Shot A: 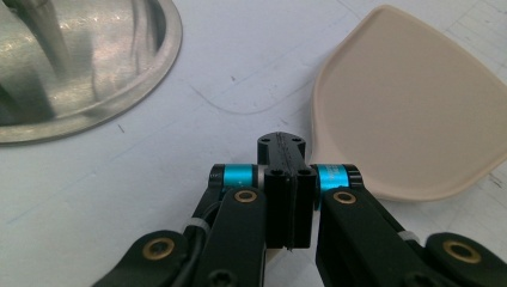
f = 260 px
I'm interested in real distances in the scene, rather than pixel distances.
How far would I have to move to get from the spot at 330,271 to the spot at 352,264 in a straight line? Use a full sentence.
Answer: In the real scene, the spot at 330,271 and the spot at 352,264 are separated by 1.5 cm, point to point.
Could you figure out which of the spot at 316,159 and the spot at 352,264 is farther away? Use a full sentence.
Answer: Measured from the camera, the farther of the spot at 316,159 and the spot at 352,264 is the spot at 316,159.
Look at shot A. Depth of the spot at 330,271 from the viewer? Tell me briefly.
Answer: The spot at 330,271 sits 6.6 cm from the camera.
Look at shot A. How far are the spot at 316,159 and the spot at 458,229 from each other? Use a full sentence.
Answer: The straight-line distance between the spot at 316,159 and the spot at 458,229 is 8.4 cm.
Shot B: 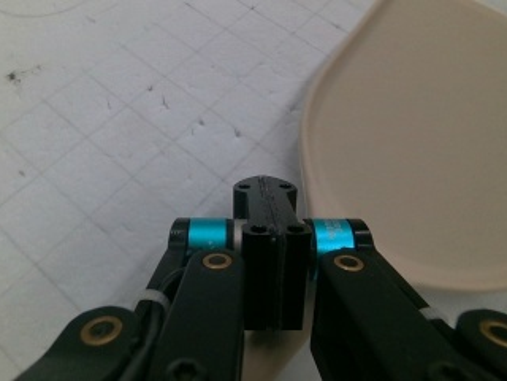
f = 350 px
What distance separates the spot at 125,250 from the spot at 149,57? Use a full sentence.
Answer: The distance of the spot at 125,250 from the spot at 149,57 is about 8.2 cm.
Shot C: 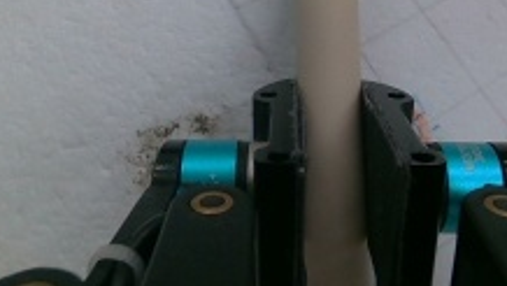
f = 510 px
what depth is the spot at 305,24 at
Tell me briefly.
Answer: The depth of the spot at 305,24 is 9.5 cm.
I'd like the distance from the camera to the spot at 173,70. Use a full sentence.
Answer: Looking through the camera, the spot at 173,70 is about 12.1 cm away.
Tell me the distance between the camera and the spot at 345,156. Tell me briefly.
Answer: The spot at 345,156 sits 9.2 cm from the camera.
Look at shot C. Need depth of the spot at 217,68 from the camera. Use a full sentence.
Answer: Along the camera's viewing axis, the spot at 217,68 is 12.1 cm out.
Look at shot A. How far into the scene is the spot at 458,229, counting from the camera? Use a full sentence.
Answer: The camera sees the spot at 458,229 at a depth of 12.6 cm.
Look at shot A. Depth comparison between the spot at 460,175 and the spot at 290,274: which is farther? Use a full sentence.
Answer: Of the spot at 460,175 and the spot at 290,274, the more distant from the viewpoint is the spot at 460,175.
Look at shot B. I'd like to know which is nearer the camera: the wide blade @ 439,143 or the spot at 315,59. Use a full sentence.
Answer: Comparing how far the wide blade @ 439,143 and the spot at 315,59 are from the camera, the nearer is the wide blade @ 439,143.
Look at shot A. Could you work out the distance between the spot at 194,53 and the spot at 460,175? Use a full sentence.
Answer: As the crow flies, the spot at 194,53 to the spot at 460,175 is 16.5 cm.
